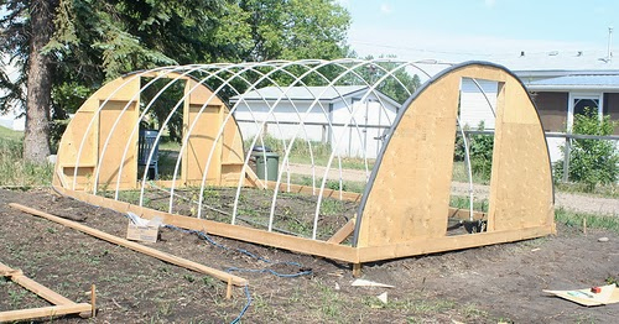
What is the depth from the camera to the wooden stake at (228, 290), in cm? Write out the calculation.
Opposite edges: (230, 278), (228, 299)
Actual span across the line of sight: about 19.2 cm
Span in pixels = sqrt((230 - 228)^2 + (299 - 278)^2) = 21 px
Focal length: about 710 px
Distance = focal length * actual span / span in pixels = 710 * 19.2 / 21 = 649.1 cm
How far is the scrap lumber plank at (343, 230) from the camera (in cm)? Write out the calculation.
Opposite edges: (329, 243), (356, 218)
Actual span across the line of sight: about 41.1 cm
Span in pixels = sqrt((356 - 329)^2 + (243 - 218)^2) = 37 px
Distance = focal length * actual span / span in pixels = 710 * 41.1 / 37 = 788.7 cm
